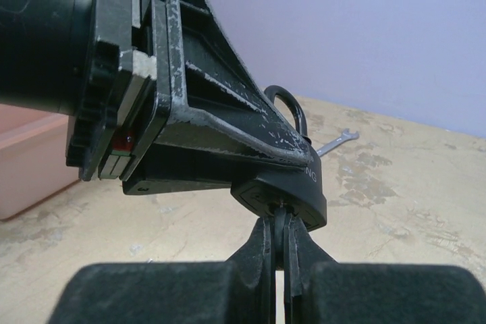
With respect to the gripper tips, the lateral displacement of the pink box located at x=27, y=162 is 327 millimetres left.
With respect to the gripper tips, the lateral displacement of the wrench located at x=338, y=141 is 107 millimetres right.
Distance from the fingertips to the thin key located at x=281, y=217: 14 millimetres.
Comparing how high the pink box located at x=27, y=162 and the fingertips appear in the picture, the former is higher.
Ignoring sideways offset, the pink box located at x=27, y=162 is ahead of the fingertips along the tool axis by 176 millimetres.
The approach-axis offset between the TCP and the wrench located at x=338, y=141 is 343 millimetres.
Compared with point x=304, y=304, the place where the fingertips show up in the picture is higher.
